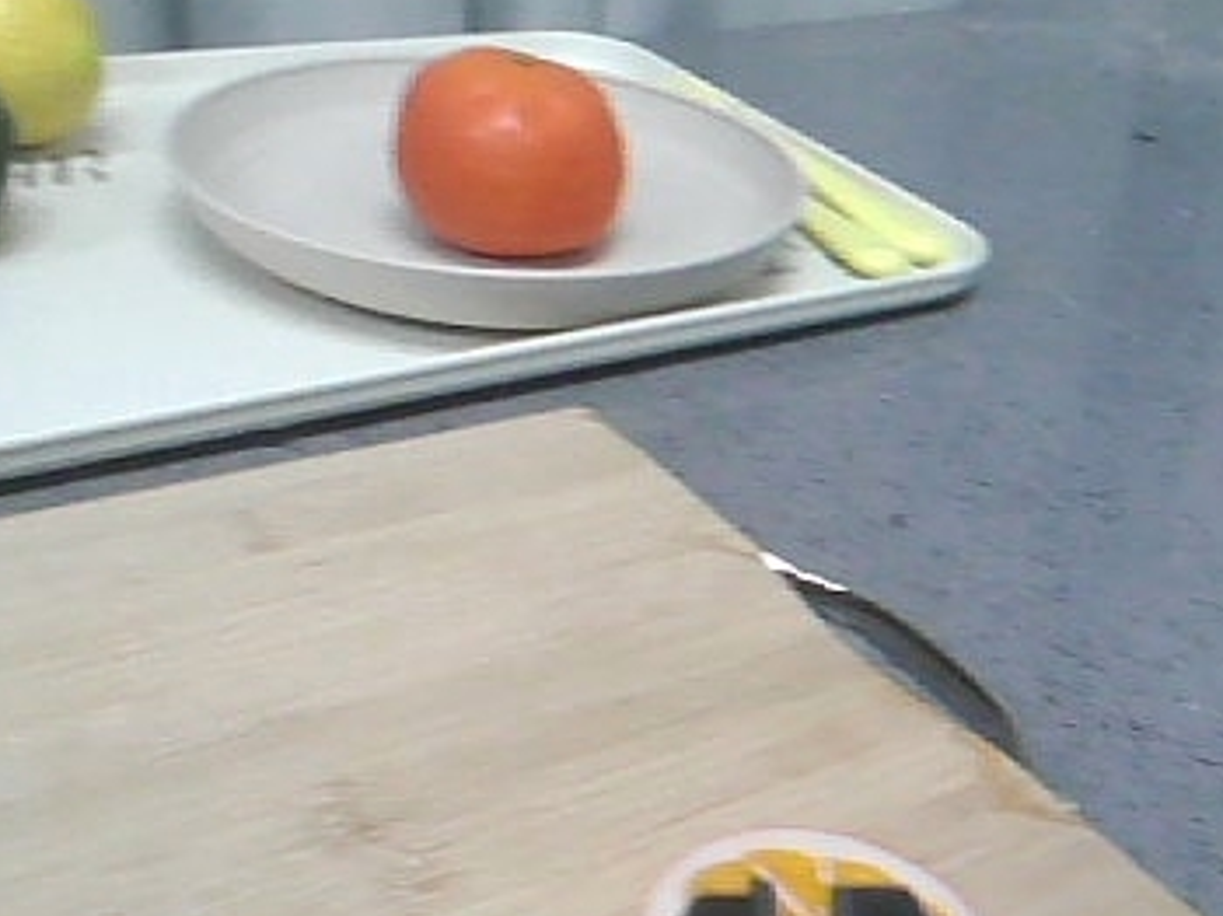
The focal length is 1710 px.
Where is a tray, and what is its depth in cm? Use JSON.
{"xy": [110, 333], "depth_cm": 47.4}
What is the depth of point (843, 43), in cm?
82.6
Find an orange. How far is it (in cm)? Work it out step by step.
Position in the image: (504, 138)
Edge pixels: (396, 152), (623, 152)
Size in pixels = 623 - 396 = 227 px
True size ≈ 6.8 cm
Distance = focal length · true size / size in pixels = 1710 · 6.8 / 227 = 51.2 cm
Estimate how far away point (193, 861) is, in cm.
28.8
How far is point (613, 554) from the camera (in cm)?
38.4
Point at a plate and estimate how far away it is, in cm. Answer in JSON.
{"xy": [281, 155], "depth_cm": 58.8}
